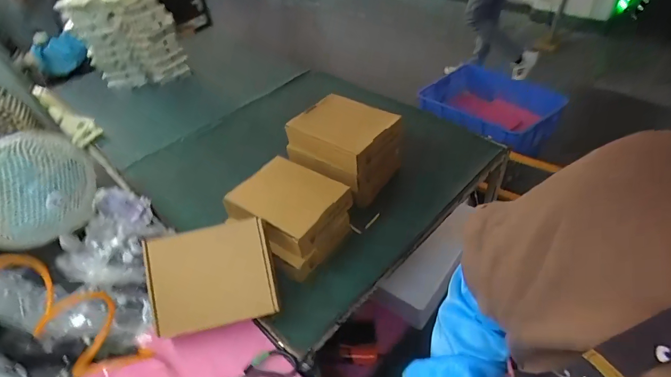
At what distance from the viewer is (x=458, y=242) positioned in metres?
0.96

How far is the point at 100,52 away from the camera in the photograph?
1388mm

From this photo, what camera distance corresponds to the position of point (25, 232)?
2.285 ft

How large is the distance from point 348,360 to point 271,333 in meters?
0.40

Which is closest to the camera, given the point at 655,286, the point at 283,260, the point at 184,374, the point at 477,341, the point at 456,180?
the point at 655,286

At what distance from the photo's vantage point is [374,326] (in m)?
1.07

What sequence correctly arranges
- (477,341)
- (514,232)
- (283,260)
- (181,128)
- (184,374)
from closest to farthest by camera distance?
(514,232) < (477,341) < (184,374) < (283,260) < (181,128)

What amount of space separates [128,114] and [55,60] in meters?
0.54

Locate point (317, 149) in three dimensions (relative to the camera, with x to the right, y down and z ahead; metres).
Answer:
(-0.041, -0.089, 0.835)

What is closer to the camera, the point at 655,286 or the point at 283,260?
the point at 655,286

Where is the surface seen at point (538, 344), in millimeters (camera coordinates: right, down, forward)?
(136, 104, 243)

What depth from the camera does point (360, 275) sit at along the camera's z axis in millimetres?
807

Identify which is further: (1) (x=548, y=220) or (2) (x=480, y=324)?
(2) (x=480, y=324)

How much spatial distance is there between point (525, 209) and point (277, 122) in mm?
975

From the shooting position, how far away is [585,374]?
21.0 centimetres

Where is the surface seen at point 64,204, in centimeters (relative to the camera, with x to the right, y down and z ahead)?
(-52.6, 3.2, 71.5)

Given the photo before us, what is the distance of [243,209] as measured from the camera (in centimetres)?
75.0

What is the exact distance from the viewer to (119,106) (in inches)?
57.28

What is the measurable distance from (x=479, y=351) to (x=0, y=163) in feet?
2.61

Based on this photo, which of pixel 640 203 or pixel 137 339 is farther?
pixel 137 339

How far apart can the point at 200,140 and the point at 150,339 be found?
73.0 cm

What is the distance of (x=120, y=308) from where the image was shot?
0.71 meters

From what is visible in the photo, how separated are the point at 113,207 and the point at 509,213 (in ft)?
2.79
